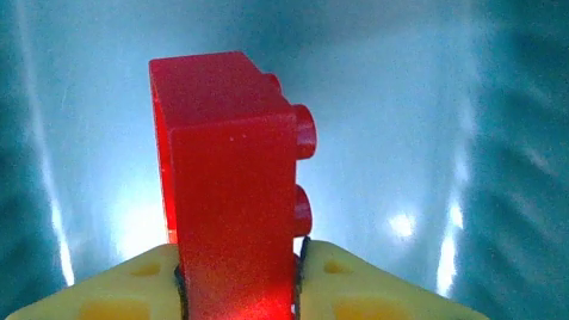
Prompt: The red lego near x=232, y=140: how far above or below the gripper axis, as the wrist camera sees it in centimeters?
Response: 3.7 cm up

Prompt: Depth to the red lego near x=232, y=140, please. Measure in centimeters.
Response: 6.7 cm

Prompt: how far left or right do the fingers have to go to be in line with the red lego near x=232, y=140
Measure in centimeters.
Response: 0.2 cm to the left

